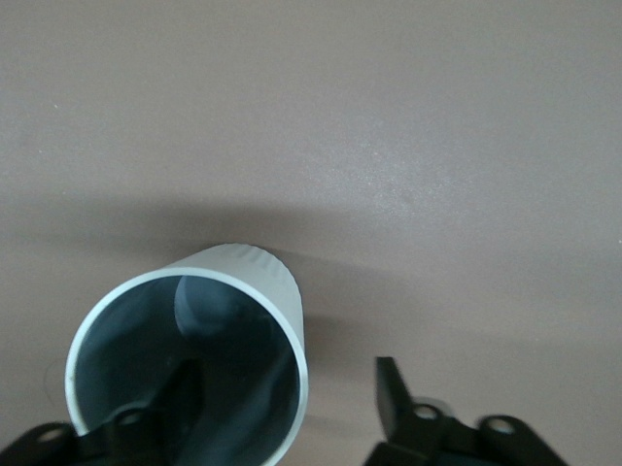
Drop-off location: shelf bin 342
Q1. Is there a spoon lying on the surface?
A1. No, there is no spoon on the surface.

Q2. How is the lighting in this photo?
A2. Rather dim, with soft shadows.

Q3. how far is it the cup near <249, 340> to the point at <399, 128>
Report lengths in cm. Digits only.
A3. 14.9

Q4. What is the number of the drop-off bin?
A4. Bin 342

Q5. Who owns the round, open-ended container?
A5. The photo can't show who owns it.

